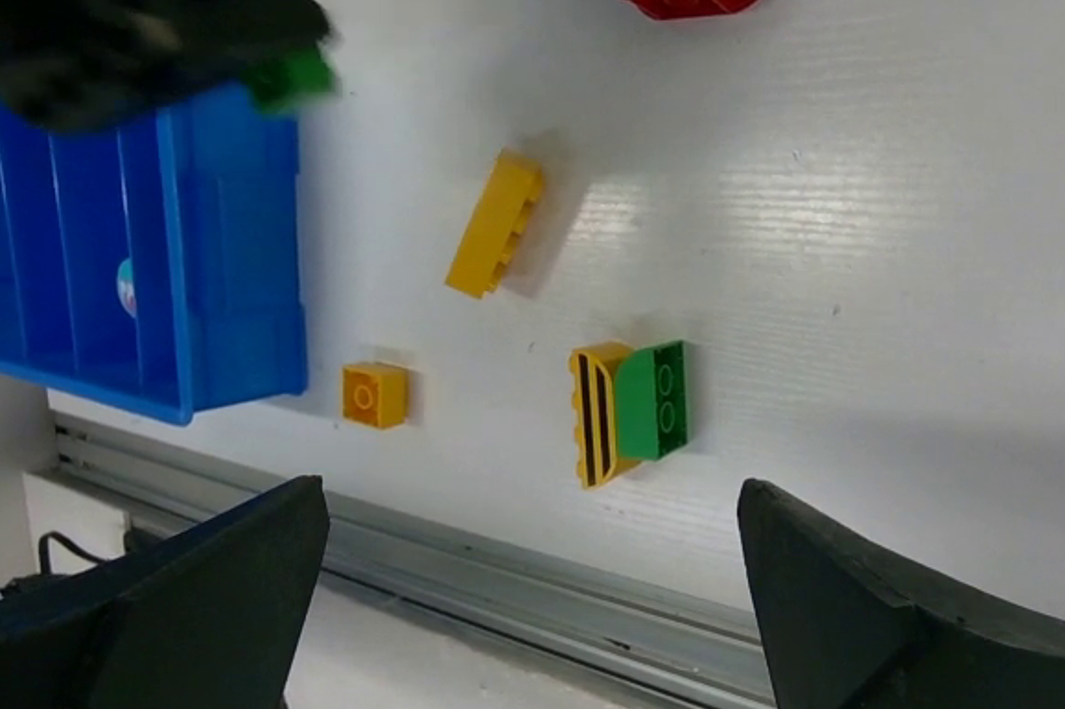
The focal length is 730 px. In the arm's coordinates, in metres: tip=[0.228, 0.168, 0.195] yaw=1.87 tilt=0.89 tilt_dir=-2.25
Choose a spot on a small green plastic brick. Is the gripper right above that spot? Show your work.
Small green plastic brick: pixel (649, 380)
Where the gripper would land: (796, 388)
Gap right in the image ≈ -0.050 m
Gap up in the image ≈ 0.003 m
Image right, in the arm's axes = (cos(yaw), sin(yaw)) = (cos(1.87), sin(1.87)) = (-0.295, 0.956)
Image up, in the arm's axes = (-sin(yaw), cos(yaw)) = (-0.956, -0.295)
Move = gap right × image right + gap up × image up = -0.050 × (-0.295, 0.956) + 0.003 × (-0.956, -0.295) = (0.012, -0.049) m
Goal = tip + move = (0.228, 0.168) + (0.012, -0.049) = (0.240, 0.119) m
Distance to move = √(0.012² + (-0.049)²) = 0.050 m
Lined up (within 0.02 m)? 0.050 ≥ 0.02, so no
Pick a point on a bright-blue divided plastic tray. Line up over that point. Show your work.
Bright-blue divided plastic tray: pixel (183, 192)
Where the gripper would land: (796, 388)
Gap right in the image ≈ -0.289 m
Gap up in the image ≈ 0.088 m
Image right, in the arm's axes = (cos(yaw), sin(yaw)) = (cos(1.87), sin(1.87)) = (-0.295, 0.956)
Image up, in the arm's axes = (-sin(yaw), cos(yaw)) = (-0.956, -0.295)
Move = gap right × image right + gap up × image up = -0.289 × (-0.295, 0.956) + 0.088 × (-0.956, -0.295) = (0.001, -0.302) m
Goal = tip + move = (0.228, 0.168) + (0.001, -0.302) = (0.229, -0.134) m
Distance to move = √(0.001² + (-0.302)²) = 0.302 m
Lined up before moving (within 0.02 m)? 0.302 ≥ 0.02, so no
